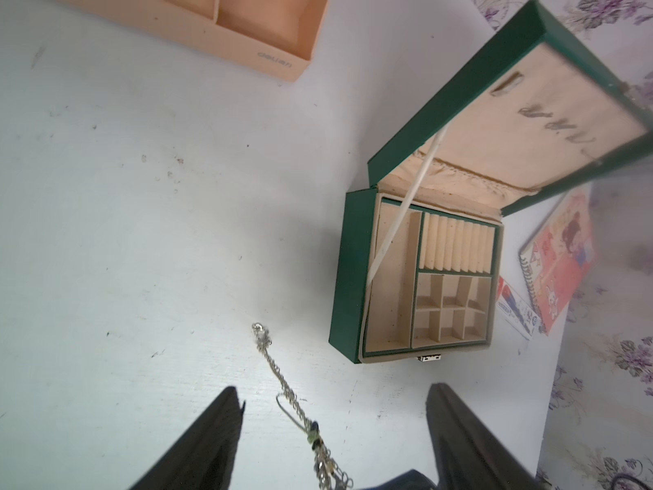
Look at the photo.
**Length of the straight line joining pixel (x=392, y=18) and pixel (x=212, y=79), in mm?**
248 mm

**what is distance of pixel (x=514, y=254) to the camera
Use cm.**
50.0 cm

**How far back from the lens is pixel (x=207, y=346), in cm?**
27.3 cm

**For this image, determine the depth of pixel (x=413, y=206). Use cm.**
30.6 cm

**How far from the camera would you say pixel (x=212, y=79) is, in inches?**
10.3 in

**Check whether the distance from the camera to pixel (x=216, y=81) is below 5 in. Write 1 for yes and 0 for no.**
0

